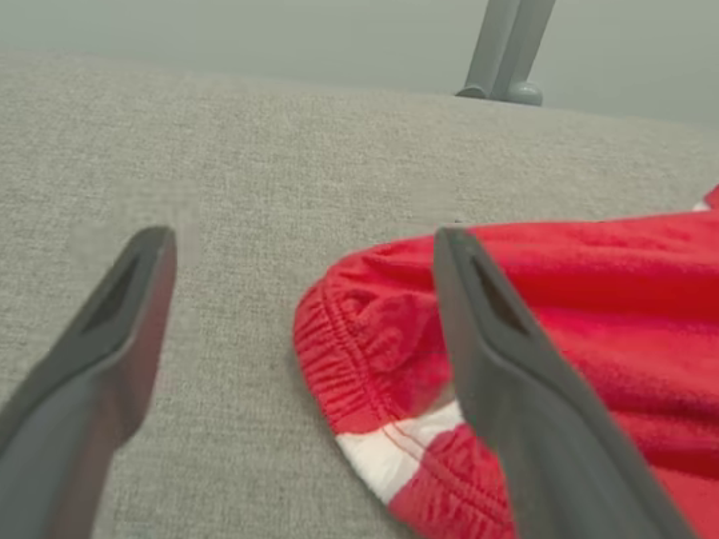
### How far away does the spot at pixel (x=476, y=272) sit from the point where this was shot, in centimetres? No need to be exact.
The depth is 10 centimetres.

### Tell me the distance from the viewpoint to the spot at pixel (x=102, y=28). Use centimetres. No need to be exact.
Looks like 58 centimetres.

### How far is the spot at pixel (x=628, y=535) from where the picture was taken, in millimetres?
I'd estimate 69 millimetres.

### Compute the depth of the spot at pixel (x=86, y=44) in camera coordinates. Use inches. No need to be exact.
Maybe 23 inches.

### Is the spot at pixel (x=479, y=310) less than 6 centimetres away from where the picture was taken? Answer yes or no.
no

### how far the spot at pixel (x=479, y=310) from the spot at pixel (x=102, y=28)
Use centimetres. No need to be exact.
Roughly 59 centimetres in a straight line.

